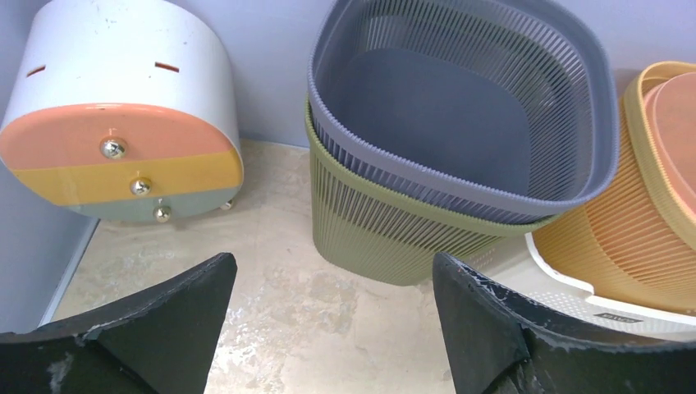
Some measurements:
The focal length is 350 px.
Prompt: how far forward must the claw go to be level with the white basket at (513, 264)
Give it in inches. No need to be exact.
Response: Approx. 6 inches.

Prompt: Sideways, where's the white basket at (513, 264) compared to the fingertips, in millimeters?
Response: That's 204 millimeters right.

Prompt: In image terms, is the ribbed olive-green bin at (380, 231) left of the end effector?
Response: no

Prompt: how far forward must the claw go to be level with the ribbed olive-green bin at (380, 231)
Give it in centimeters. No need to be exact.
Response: 13 centimeters ahead.

